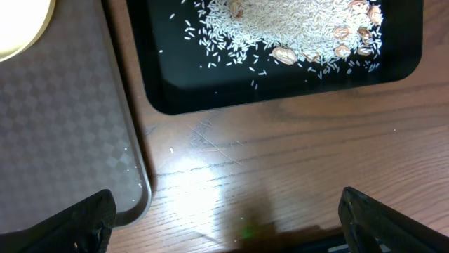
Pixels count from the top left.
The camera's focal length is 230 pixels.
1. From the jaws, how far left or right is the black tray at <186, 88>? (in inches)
1.7in to the left
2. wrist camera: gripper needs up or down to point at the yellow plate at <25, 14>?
Up
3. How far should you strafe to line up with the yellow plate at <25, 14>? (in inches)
8.2in to the left
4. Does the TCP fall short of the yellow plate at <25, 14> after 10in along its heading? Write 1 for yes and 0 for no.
0
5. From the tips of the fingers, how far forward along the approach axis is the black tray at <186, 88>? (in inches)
7.2in
